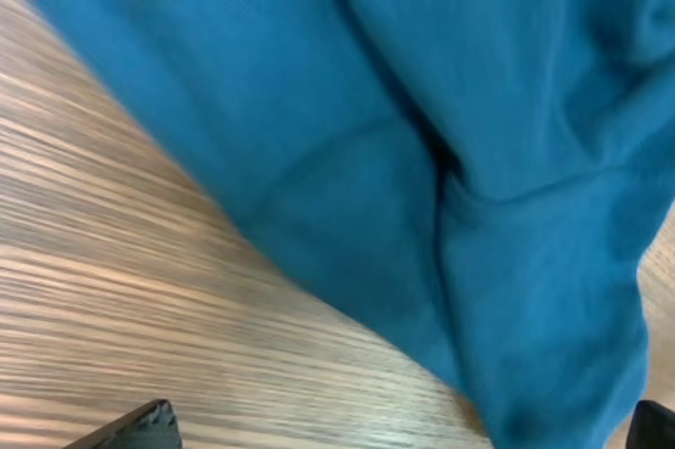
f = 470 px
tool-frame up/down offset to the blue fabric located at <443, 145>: 1.5 in up
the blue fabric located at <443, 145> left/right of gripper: right
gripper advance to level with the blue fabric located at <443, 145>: 3.3 in
